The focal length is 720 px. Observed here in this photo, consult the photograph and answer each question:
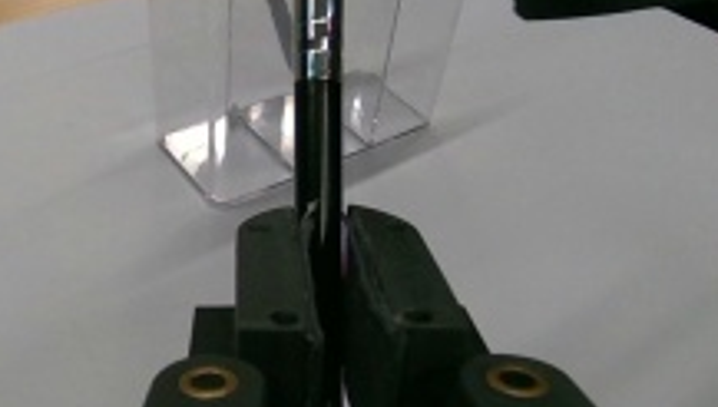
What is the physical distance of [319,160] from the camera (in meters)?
0.092

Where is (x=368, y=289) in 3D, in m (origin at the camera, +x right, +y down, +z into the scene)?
(0.001, 0.010, 0.084)

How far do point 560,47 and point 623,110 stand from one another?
0.063m

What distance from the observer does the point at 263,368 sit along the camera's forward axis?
7.4 cm

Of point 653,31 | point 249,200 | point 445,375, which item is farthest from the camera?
point 653,31

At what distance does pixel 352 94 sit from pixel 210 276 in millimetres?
99

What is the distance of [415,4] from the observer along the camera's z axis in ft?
0.987

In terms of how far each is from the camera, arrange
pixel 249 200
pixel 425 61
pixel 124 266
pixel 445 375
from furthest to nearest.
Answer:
pixel 425 61, pixel 249 200, pixel 124 266, pixel 445 375

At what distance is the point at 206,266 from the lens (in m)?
0.275

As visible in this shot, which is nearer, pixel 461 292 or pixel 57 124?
pixel 461 292

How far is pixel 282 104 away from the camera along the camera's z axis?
0.934 ft

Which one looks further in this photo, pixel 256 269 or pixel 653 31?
pixel 653 31

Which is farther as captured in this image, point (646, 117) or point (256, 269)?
point (646, 117)

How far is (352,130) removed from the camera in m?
0.327

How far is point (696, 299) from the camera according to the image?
0.994 feet

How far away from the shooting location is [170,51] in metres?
0.281

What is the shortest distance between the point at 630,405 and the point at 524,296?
0.054m

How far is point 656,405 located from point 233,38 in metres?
0.193

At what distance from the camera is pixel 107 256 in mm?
271

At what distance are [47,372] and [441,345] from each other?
0.194m

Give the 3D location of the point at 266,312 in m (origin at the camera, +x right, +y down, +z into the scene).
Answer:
(-0.010, 0.012, 0.076)

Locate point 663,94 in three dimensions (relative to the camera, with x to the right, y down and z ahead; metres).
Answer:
(0.161, -0.058, 0.418)

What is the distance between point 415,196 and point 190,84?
110 millimetres
